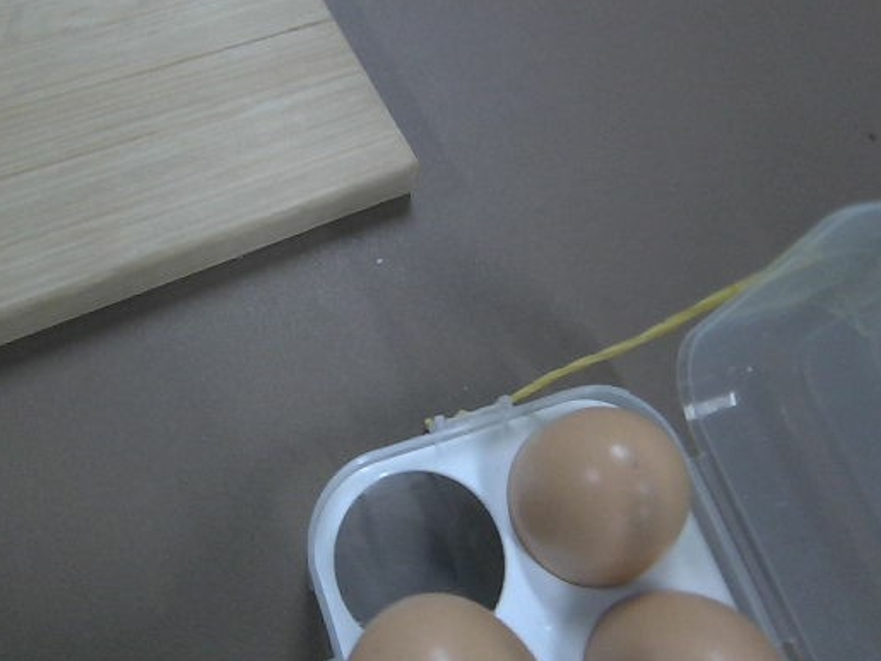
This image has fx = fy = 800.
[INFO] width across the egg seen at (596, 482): 0.043 meters.
